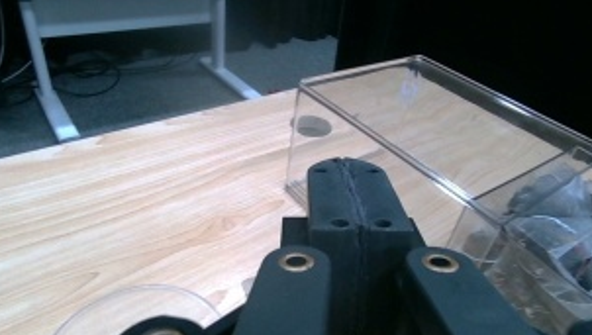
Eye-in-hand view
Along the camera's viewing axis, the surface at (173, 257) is 32cm out.
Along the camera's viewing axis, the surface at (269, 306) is 6cm out.
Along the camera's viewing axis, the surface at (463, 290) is 6cm out.
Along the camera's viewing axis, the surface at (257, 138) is 47cm out.
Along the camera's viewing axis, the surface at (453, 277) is 7cm out.
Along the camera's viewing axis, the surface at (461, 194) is 24cm out.
